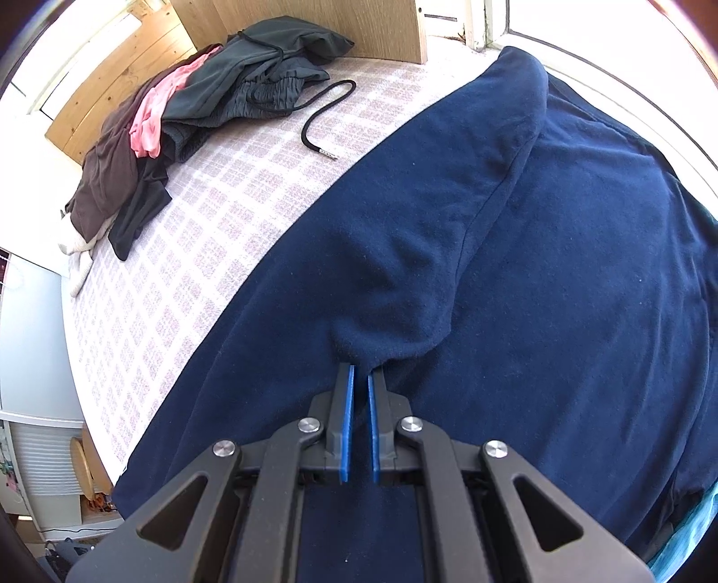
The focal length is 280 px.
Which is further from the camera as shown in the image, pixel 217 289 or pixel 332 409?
pixel 217 289

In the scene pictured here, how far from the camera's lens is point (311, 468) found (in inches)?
2.70

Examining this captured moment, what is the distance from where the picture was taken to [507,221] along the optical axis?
0.143m

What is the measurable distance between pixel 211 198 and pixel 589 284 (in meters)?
0.320

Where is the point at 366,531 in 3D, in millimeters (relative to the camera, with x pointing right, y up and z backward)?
(4, -122, -109)

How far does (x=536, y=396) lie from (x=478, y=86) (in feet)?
0.784

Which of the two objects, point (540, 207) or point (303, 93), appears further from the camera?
point (303, 93)

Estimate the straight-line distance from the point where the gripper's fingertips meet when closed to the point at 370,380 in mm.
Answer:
12

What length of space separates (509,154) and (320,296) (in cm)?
15.2

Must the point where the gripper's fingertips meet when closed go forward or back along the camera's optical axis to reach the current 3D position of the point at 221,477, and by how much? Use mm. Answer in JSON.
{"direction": "back", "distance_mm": 73}

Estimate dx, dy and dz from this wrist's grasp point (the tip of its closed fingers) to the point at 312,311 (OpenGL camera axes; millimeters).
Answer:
(-26, 31, -11)

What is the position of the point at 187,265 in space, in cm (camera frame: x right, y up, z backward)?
(-16.0, 3.3, -22.1)

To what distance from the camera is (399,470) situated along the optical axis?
68 mm

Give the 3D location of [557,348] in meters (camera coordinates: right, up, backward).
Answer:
(0.105, -0.025, -0.118)

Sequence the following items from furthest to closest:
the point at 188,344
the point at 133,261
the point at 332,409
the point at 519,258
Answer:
the point at 133,261
the point at 188,344
the point at 519,258
the point at 332,409

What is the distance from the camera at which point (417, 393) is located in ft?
0.414

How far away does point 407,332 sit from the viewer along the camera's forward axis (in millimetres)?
127

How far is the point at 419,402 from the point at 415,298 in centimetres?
5.0

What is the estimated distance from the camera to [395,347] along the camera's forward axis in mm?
126

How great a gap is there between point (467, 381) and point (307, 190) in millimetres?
173

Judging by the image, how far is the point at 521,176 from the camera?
14.8 centimetres

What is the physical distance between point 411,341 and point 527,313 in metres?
0.066

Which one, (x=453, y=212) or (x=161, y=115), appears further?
(x=161, y=115)

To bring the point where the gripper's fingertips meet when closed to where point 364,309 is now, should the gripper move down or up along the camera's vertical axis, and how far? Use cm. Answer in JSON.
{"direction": "up", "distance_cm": 3.2}

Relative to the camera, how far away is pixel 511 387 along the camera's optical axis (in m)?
0.119

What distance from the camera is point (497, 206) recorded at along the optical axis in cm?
14.2

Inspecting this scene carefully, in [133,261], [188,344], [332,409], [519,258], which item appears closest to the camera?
[332,409]
